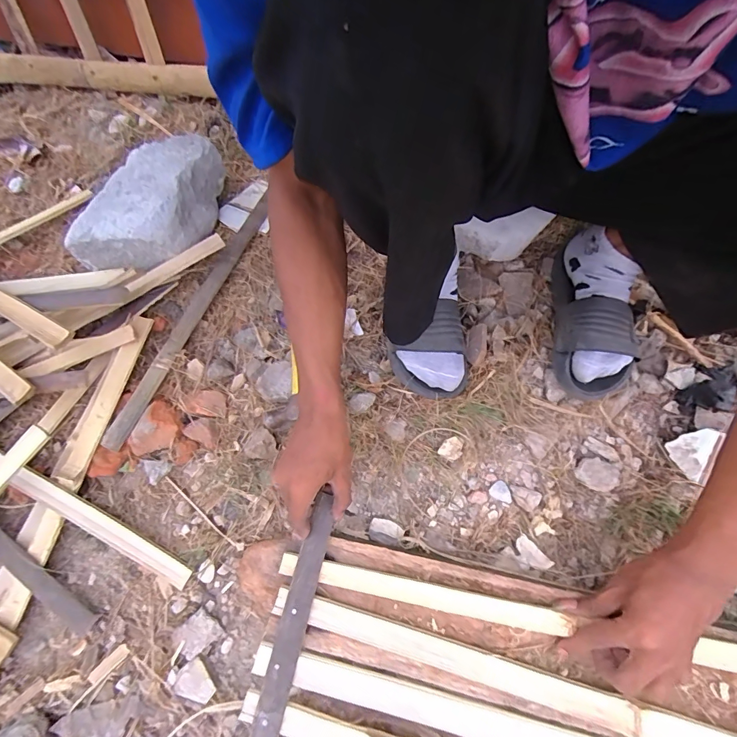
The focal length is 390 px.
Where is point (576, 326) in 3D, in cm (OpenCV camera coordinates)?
(27.7, -5.6, 52.1)

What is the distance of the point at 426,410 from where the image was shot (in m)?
0.525

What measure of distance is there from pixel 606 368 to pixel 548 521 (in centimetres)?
21.0

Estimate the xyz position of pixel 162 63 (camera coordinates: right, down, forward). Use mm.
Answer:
(-426, -632, 810)

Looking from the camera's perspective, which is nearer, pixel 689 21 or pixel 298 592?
pixel 689 21

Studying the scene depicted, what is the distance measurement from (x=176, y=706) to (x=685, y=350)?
0.777m

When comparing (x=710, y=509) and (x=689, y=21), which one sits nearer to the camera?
(x=689, y=21)

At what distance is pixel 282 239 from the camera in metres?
0.374

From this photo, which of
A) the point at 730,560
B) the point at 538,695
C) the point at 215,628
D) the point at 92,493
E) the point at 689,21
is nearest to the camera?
the point at 689,21

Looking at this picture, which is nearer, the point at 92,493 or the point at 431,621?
the point at 431,621

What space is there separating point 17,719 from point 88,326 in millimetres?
474

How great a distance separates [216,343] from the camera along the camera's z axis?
586 millimetres

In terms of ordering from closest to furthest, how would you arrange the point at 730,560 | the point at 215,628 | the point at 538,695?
the point at 730,560, the point at 538,695, the point at 215,628

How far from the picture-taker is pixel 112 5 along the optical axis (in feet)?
2.506

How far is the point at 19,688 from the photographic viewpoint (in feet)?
1.484

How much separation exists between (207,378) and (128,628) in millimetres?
312

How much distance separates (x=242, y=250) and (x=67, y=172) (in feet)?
1.468

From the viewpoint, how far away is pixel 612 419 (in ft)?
1.704

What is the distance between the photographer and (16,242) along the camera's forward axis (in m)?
0.679

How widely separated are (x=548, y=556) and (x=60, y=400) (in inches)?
26.33

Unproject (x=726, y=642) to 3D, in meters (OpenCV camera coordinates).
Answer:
(0.340, 0.260, 0.372)

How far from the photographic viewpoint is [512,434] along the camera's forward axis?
51.5 cm

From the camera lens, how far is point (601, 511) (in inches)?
18.51
